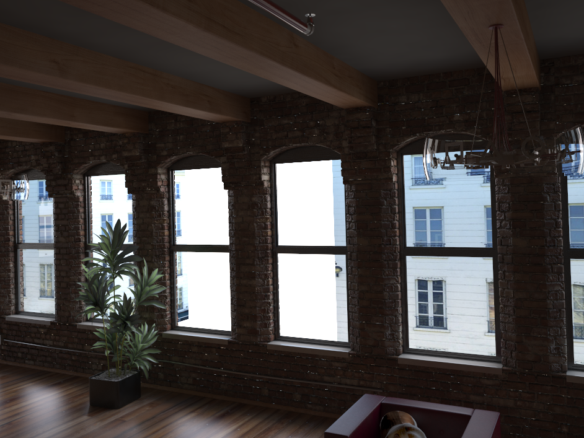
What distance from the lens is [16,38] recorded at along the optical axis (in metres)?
3.50

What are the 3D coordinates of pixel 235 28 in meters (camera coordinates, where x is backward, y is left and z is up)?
(-3.11, 0.32, 1.09)

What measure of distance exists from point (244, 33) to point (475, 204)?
3.00 metres

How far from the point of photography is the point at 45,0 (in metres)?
3.05

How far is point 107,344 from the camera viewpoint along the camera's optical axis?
660 cm

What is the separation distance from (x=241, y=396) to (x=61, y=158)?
3.93 metres

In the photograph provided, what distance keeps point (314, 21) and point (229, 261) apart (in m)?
3.44

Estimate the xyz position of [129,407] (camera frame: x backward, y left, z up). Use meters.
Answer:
(-6.19, 1.80, -2.09)

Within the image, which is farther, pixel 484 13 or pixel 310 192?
pixel 310 192

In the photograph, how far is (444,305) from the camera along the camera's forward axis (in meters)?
5.35

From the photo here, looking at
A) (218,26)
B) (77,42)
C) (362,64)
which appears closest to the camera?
(218,26)

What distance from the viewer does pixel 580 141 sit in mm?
2615

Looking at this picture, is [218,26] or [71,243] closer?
[218,26]

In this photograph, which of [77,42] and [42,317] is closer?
[77,42]

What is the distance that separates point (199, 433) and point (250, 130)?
3153 millimetres

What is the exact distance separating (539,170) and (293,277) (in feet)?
12.6

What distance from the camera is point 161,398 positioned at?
255 inches

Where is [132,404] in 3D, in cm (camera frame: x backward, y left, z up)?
(-628, 179, -208)

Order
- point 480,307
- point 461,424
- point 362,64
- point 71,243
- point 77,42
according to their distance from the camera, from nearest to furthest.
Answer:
point 77,42 < point 461,424 < point 362,64 < point 480,307 < point 71,243

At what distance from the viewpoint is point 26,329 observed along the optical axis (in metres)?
7.90

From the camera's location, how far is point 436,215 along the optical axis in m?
5.37

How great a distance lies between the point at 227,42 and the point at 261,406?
14.1 ft

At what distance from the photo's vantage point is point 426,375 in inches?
208
